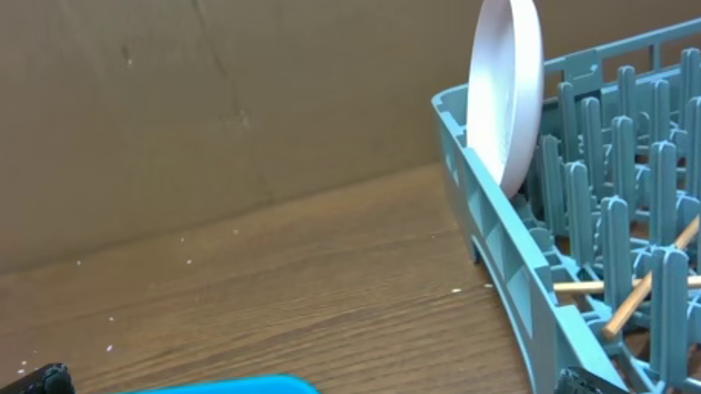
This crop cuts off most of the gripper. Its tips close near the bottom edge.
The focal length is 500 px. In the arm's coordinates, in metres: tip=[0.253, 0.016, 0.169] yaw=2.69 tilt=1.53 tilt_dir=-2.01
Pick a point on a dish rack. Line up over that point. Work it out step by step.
Dish rack: pixel (692, 137)
Spot straight below the gripper: below the image
Gap right in the image ≈ 0.264 m
Gap up in the image ≈ 0.299 m
Image right, in the arm's axes = (cos(yaw), sin(yaw)) = (cos(2.69), sin(2.69)) = (-0.900, 0.436)
Image up, in the arm's axes = (-sin(yaw), cos(yaw)) = (-0.436, -0.900)
Move = gap right × image right + gap up × image up = 0.264 × (-0.900, 0.436) + 0.299 × (-0.436, -0.900) = (-0.368, -0.154) m
New position = tip + move = (0.253, 0.016) + (-0.368, -0.154) = (-0.115, -0.138) m
Length of the move = √((-0.368)² + (-0.154)²) = 0.399 m
Lined up before the move (within 0.02 m)? 0.399 ≥ 0.02, so no
